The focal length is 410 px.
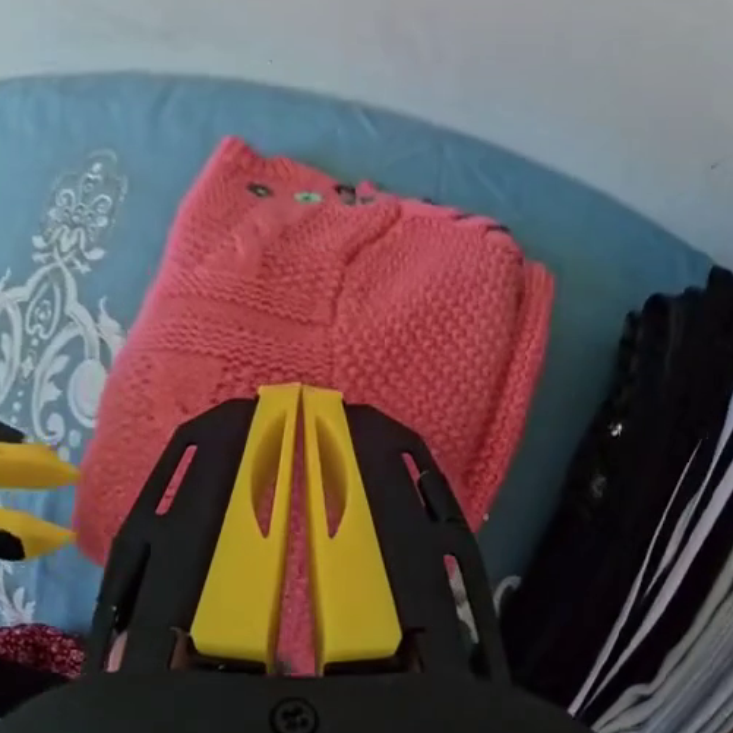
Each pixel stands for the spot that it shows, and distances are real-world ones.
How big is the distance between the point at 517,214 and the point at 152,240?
328mm

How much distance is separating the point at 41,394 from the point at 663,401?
0.546 metres

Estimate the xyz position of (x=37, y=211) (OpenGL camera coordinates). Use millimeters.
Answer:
(-332, 173, -320)

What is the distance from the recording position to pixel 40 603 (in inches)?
11.54

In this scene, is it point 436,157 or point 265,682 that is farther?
point 436,157

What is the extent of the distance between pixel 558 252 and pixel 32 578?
0.616 metres

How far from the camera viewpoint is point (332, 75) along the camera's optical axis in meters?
0.331

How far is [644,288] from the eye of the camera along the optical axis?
357mm

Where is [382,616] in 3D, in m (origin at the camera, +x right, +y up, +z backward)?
(0.004, -0.042, -0.062)

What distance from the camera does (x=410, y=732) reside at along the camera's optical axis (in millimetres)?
40

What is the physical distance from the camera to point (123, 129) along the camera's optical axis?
12.98 inches

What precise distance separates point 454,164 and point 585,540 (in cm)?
33.3

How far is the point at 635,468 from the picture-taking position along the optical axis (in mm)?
275

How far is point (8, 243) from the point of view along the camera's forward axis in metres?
0.316

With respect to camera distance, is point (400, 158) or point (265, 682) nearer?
point (265, 682)

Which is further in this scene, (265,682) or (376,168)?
(376,168)

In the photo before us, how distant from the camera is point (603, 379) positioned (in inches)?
13.75

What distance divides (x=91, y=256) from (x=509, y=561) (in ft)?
1.581

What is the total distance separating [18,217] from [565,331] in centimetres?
55.7

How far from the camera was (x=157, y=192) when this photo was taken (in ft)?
1.082

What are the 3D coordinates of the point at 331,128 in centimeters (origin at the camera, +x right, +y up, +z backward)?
(-2.5, 21.9, -34.2)
